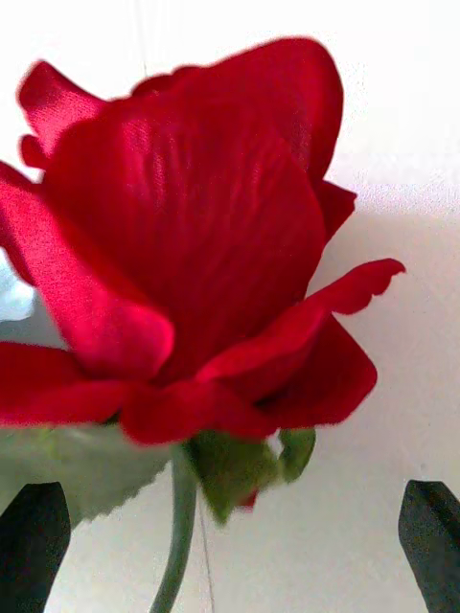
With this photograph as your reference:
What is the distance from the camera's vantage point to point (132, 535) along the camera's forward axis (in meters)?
0.13

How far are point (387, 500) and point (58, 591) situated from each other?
0.396 feet

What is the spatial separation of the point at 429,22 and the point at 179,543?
0.18 meters

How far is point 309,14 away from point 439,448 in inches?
5.40

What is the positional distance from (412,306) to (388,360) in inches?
0.70

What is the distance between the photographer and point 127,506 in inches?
5.08

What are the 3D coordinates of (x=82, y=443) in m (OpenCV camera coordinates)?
(-0.043, 0.041, 0.114)

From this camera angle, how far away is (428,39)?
4.24 inches

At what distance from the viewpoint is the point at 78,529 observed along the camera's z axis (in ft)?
0.43

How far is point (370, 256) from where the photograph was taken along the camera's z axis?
0.372 ft

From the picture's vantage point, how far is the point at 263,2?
0.11 metres

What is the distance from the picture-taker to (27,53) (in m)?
0.13

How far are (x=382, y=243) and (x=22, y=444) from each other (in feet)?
0.41

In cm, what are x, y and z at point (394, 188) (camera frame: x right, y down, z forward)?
(5.0, -3.6, 11.1)

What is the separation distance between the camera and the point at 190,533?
12.6 cm

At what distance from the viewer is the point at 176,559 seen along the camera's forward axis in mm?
128

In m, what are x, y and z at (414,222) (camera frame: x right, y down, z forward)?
(0.056, -0.025, 0.111)

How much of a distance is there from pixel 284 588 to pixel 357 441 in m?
0.06
